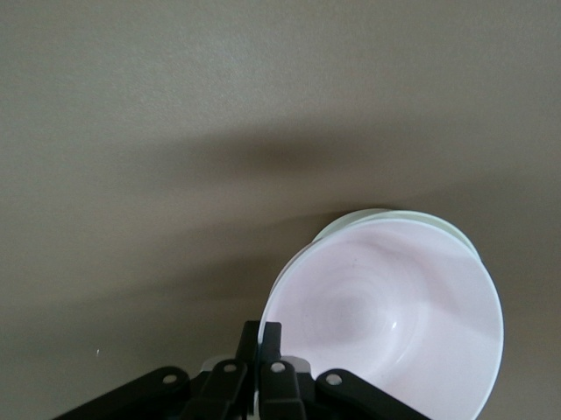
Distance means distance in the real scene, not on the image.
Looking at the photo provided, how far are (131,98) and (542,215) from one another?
286 millimetres

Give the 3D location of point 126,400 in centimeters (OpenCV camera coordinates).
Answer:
(-4.6, 5.4, 9.8)

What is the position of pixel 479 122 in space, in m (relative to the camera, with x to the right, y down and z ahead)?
(0.126, -0.058, 0.217)

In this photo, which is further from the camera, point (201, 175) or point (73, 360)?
point (73, 360)

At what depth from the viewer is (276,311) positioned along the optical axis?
0.19 meters

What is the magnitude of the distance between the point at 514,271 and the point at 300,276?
0.17m

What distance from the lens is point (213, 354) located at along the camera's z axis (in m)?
0.25

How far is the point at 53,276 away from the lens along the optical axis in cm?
22.2

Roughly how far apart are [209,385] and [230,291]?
13.2 cm

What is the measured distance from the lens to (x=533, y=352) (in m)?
0.28

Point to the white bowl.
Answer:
(438, 220)

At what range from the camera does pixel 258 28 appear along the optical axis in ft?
0.62

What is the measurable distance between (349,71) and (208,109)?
0.282 ft

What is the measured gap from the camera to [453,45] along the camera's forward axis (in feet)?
0.66

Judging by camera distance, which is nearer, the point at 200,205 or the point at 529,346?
the point at 200,205

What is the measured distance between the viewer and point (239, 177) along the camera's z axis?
0.21 meters

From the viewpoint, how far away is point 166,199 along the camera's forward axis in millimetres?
213

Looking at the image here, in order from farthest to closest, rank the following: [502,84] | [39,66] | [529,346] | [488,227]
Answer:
1. [529,346]
2. [488,227]
3. [502,84]
4. [39,66]
